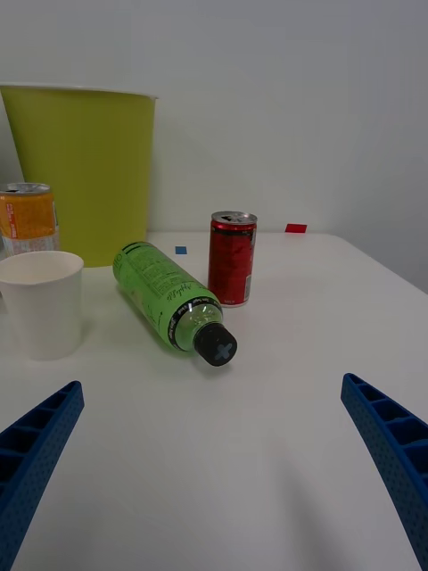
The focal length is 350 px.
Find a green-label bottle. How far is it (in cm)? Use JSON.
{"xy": [165, 299], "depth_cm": 31.3}
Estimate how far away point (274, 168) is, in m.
0.657
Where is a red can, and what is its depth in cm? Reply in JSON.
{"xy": [232, 256], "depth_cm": 38.7}
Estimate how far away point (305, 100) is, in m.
0.607
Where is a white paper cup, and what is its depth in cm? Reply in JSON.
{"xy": [43, 301], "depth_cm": 27.8}
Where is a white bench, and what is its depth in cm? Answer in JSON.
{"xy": [232, 464], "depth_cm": 22.9}
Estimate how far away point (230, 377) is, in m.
0.307
